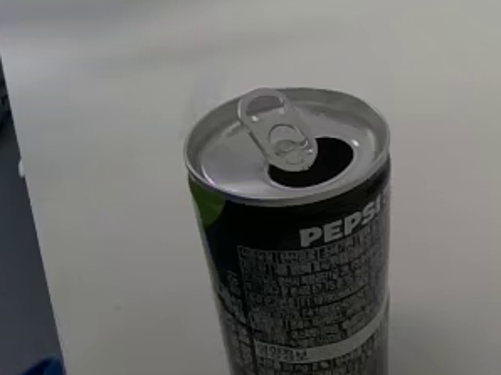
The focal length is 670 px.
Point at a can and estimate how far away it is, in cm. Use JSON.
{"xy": [291, 214], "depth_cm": 14.7}
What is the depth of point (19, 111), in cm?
40.2
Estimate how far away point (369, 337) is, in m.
0.184
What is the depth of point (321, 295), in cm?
16.3
